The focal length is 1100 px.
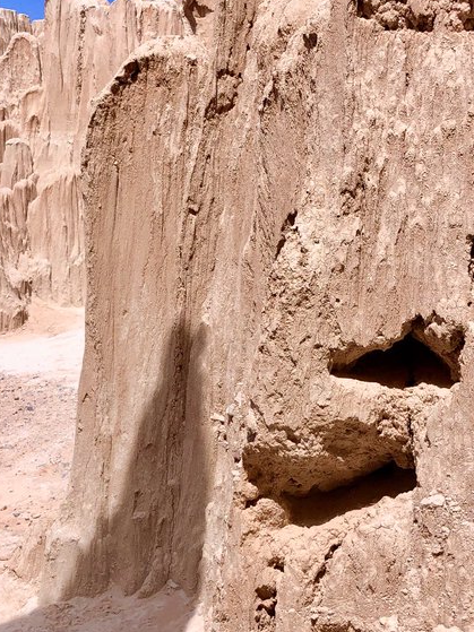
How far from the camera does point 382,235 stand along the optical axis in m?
6.75

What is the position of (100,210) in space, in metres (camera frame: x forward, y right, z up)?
(10.10, -1.26, 0.97)

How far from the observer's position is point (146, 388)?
944 cm

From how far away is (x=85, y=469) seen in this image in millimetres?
10013

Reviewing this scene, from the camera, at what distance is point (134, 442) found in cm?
947

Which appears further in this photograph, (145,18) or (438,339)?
(145,18)

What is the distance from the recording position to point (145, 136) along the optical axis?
31.7 ft

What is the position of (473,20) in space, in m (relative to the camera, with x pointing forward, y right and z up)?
(6.64, 1.43, 1.78)

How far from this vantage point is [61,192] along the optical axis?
33.2m

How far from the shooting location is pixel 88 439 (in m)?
10.1

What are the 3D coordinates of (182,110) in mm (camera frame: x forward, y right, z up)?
(9376, -465, 1758)

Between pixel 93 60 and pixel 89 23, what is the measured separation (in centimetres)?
139

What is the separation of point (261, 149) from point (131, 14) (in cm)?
2986

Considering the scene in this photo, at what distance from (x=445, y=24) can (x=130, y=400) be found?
4443 millimetres

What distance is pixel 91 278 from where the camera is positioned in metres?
10.2

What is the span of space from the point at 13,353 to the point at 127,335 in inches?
555

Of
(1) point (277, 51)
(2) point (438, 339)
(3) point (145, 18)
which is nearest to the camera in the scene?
(2) point (438, 339)

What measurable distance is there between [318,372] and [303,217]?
1.01 m

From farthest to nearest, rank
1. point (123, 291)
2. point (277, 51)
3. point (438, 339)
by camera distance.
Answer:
point (123, 291) > point (277, 51) > point (438, 339)

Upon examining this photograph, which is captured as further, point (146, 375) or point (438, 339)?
point (146, 375)

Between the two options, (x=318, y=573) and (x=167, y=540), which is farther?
(x=167, y=540)

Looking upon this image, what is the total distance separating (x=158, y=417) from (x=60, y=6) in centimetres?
3176

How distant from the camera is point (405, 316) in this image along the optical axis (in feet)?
21.7
